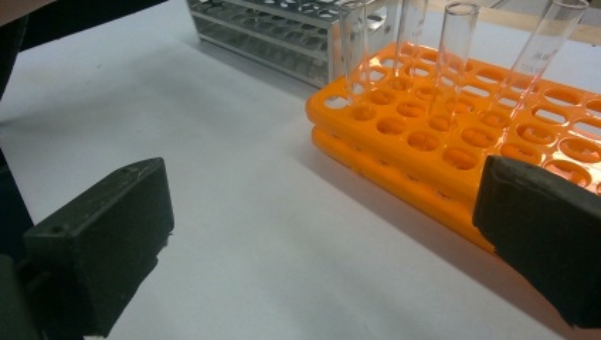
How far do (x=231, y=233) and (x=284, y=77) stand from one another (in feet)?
0.655

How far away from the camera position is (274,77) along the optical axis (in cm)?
34.4

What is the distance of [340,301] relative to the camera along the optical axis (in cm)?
17.1

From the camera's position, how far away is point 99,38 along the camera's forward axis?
464 mm

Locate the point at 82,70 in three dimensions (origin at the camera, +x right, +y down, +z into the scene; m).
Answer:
(-0.282, -0.130, 0.397)

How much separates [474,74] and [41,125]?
40.8 centimetres

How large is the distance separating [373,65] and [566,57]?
227 millimetres

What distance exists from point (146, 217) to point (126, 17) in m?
0.581

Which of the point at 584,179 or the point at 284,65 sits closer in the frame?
the point at 584,179

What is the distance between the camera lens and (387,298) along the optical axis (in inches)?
6.70

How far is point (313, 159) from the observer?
250mm

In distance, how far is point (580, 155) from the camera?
16.6cm

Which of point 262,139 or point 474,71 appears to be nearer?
point 474,71

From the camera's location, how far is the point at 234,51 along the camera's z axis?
39.1 centimetres

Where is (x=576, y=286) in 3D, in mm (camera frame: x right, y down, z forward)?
(56, 24, 62)

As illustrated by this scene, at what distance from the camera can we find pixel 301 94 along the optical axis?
315 mm

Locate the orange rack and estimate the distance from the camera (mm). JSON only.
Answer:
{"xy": [425, 142], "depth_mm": 187}
